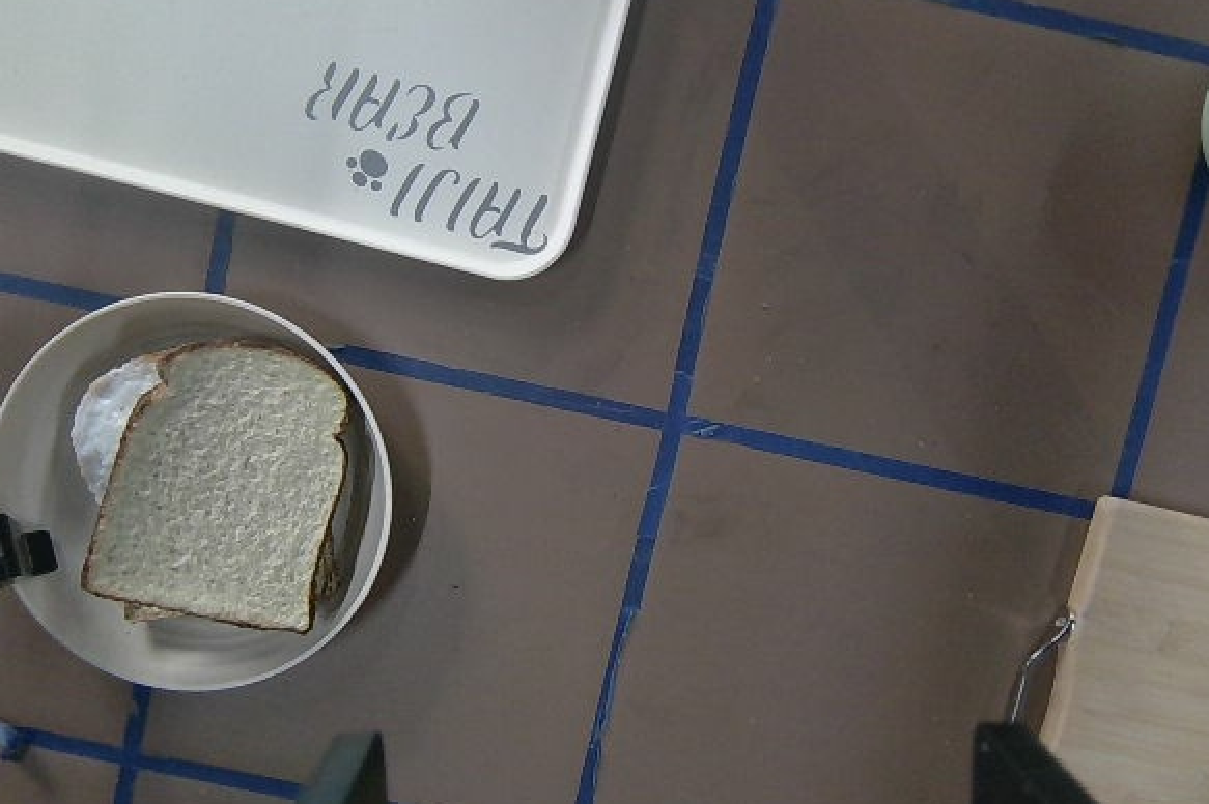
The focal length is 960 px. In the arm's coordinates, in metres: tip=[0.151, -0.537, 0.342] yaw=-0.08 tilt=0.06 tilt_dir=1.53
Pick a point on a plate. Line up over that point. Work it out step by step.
Plate: pixel (32, 479)
Where the gripper would land: (628, 488)
Error right in the image ≈ -0.301 m
Error up in the image ≈ 0.011 m
Image right, in the arm's axes = (cos(yaw), sin(yaw)) = (cos(-0.08), sin(-0.08)) = (0.997, -0.080)
Image up, in the arm's axes = (-sin(yaw), cos(yaw)) = (0.080, 0.997)
Move = error right · image right + error up · image up = -0.301 · (0.997, -0.080) + 0.011 · (0.080, 0.997) = (-0.299, 0.035) m
New position = tip + move = (0.151, -0.537) + (-0.299, 0.035) = (-0.148, -0.502) m
Distance to move = √((-0.299)² + 0.035²) = 0.301 m
Lined up already (within 0.02 m)? 0.301 ≥ 0.02, so no
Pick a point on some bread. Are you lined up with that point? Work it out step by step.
Bread: pixel (231, 465)
Where the gripper would land: (628, 488)
Error right in the image ≈ -0.196 m
Error up in the image ≈ 0.018 m
Image right, in the arm's axes = (cos(yaw), sin(yaw)) = (cos(-0.08), sin(-0.08)) = (0.997, -0.080)
Image up, in the arm's axes = (-sin(yaw), cos(yaw)) = (0.080, 0.997)
Move = error right · image right + error up · image up = -0.196 · (0.997, -0.080) + 0.018 · (0.080, 0.997) = (-0.194, 0.034) m
New position = tip + move = (0.151, -0.537) + (-0.194, 0.034) = (-0.043, -0.503) m
Distance to move = √((-0.194)² + 0.034²) = 0.197 m
Lined up (within 0.02 m)? 0.197 ≥ 0.02, so no
